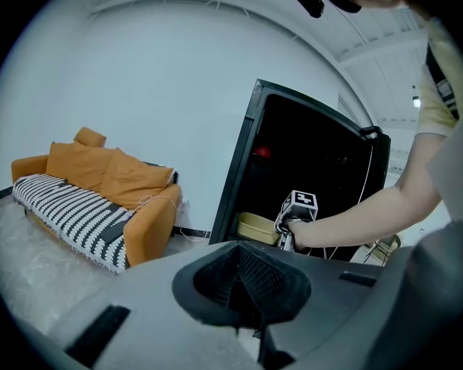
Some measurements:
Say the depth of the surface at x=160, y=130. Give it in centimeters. 80.4
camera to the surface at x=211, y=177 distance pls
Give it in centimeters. 97.4
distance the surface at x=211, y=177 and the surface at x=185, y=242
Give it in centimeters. 66.9
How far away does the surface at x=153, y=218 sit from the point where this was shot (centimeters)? 44.2
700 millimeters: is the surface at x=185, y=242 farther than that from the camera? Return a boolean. true
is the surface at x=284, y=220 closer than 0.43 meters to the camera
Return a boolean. true
